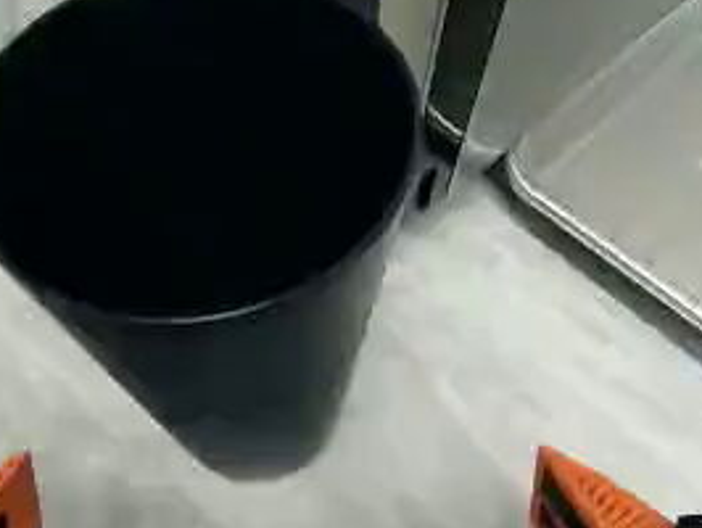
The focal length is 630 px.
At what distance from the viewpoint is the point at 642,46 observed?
0.335 meters

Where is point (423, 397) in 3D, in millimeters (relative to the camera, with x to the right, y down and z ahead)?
(28, 54, 250)

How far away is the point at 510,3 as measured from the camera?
195mm

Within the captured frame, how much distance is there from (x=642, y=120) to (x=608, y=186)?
0.146 feet

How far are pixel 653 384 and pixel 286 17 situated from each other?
202mm

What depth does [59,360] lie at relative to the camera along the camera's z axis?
25.5 centimetres

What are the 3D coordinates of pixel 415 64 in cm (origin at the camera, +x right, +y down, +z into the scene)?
(1.8, -5.7, 19.0)

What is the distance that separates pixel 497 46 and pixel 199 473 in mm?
185

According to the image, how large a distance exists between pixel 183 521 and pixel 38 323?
4.40 inches

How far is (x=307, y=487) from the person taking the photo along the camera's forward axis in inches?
9.08

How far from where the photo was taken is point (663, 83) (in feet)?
1.097

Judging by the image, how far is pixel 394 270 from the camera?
0.913 feet

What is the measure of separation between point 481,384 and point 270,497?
9.5cm

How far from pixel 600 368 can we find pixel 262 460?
0.467ft

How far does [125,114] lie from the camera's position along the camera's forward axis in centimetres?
15.5

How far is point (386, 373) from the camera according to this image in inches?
10.00

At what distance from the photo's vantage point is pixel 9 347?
0.258m

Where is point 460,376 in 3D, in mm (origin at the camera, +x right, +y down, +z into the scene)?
(43, 46, 254)
